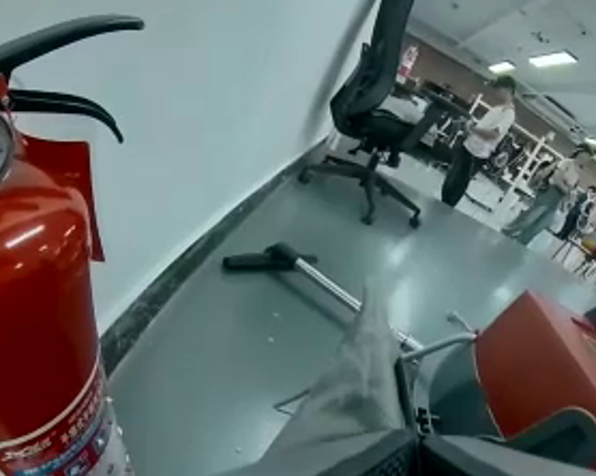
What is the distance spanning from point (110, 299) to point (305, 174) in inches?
47.46

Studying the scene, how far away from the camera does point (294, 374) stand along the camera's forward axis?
23.58 inches

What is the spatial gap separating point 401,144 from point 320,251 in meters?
0.62

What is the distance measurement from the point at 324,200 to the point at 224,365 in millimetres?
1014

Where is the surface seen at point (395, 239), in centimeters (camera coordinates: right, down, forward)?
(42.5, -0.1, 139.0)

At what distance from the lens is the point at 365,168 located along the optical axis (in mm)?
1616

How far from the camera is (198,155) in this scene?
0.59 meters

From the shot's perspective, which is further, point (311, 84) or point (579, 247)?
point (579, 247)

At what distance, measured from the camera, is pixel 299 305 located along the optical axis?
78.1 centimetres

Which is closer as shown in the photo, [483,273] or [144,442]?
[144,442]

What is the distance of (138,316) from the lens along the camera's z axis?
549mm

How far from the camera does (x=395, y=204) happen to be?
1.87 meters

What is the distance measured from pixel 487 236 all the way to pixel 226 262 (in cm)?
207.2

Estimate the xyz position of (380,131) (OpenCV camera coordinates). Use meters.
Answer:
(0.328, -0.458, 1.326)

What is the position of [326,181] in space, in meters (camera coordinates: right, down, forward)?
(0.145, -0.302, 1.732)

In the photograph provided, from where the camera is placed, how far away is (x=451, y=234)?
1810 millimetres

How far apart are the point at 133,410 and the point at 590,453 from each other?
557 mm

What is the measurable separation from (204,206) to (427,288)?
0.79 meters

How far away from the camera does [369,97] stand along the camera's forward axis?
1.26 metres

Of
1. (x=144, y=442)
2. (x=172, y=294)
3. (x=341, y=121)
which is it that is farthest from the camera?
(x=341, y=121)

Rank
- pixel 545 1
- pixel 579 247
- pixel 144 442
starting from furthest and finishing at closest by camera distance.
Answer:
pixel 579 247
pixel 545 1
pixel 144 442

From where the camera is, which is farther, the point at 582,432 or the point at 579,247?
the point at 579,247

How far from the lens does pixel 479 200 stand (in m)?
4.84
